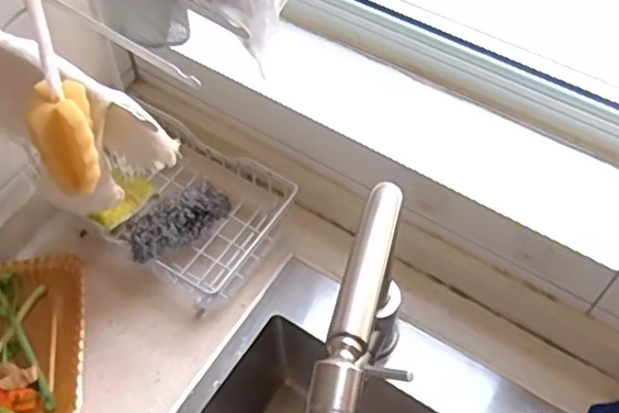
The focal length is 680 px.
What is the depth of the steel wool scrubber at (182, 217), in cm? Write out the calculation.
Edges: (126, 242), (227, 196)
True span ≈ 11.6 cm
Span in pixels = √((227 − 126)² + (242 − 196)²) = 111 px
Depth = focal length × true span ÷ span in pixels = 680 × 11.6 ÷ 111 = 71.1 cm
